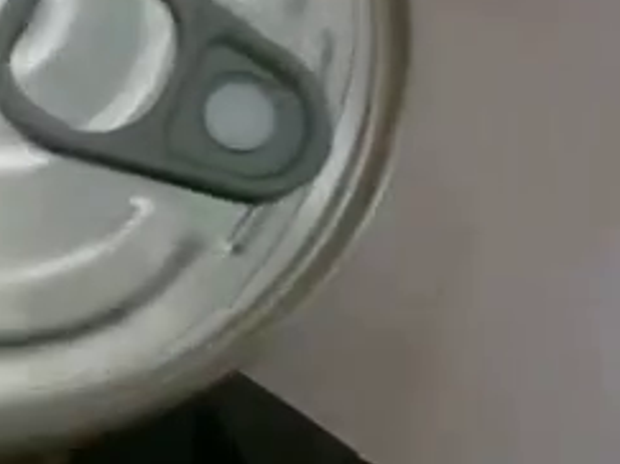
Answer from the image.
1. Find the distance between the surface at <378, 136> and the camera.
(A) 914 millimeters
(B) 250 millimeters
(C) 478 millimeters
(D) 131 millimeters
(D)
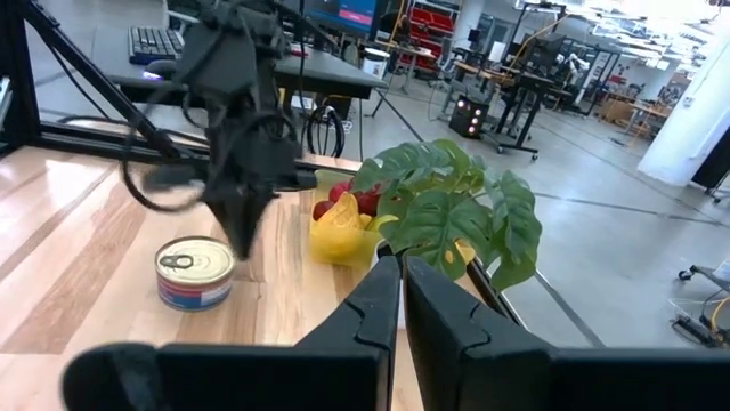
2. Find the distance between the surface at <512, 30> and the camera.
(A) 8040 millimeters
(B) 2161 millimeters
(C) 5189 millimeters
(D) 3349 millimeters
(C)
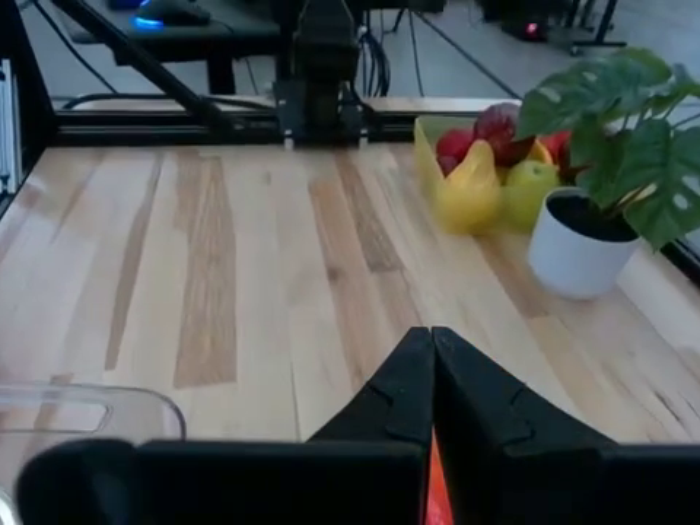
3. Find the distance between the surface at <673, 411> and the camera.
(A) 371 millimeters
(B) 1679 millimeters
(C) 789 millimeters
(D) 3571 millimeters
(A)
